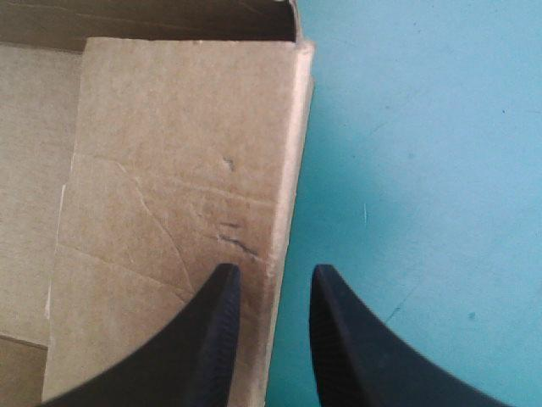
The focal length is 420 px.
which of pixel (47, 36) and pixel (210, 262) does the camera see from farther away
Pixel (47, 36).
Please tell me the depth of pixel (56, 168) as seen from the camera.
239 millimeters.
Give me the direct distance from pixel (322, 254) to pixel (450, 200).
71 millimeters.
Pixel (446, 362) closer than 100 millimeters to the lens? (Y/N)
N.
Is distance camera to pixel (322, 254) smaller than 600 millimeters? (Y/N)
Y.
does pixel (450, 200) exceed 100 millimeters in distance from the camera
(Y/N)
Y.
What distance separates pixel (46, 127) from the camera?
237 millimeters.
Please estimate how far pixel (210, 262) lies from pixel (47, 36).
155 millimeters.
